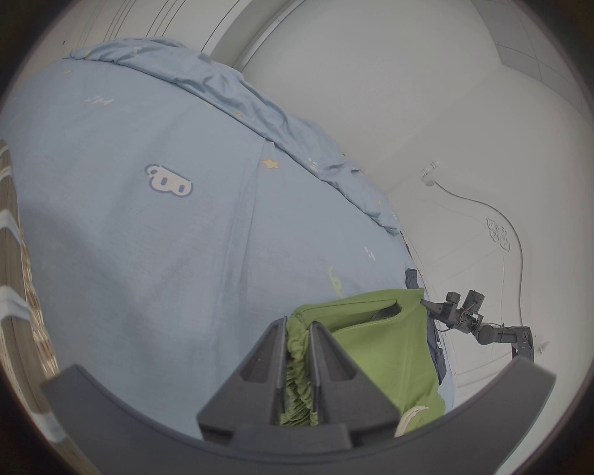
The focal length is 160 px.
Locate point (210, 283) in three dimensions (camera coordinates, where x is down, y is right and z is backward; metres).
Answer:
(0.033, -0.065, -0.109)

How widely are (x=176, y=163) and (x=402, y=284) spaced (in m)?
0.611

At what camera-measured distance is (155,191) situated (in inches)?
4.35

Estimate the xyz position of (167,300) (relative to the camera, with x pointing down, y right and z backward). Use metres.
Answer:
(0.040, -0.084, -0.083)

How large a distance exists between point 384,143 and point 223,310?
183.6cm

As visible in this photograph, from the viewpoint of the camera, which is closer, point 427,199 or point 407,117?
point 427,199

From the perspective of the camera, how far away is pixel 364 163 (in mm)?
1513

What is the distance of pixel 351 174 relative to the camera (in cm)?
54.2

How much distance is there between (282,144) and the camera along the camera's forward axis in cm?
36.2

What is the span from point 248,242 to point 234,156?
0.493 feet

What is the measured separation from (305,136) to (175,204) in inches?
16.15

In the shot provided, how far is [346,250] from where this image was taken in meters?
0.293

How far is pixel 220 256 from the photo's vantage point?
0.416 ft

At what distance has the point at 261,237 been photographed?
0.558 feet

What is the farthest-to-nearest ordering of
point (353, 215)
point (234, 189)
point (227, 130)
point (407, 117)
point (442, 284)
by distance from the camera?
point (407, 117) > point (442, 284) > point (353, 215) > point (227, 130) > point (234, 189)

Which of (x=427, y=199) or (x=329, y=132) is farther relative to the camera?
(x=329, y=132)

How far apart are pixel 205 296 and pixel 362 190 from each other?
58.9 cm

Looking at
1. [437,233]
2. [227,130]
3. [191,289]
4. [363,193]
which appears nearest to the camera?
[191,289]

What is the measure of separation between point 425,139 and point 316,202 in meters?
1.647

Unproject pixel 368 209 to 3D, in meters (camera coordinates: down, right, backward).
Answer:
(-0.112, 0.277, -0.583)

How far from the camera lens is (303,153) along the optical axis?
398 millimetres

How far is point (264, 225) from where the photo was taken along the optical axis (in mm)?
182

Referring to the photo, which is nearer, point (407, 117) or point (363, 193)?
point (363, 193)
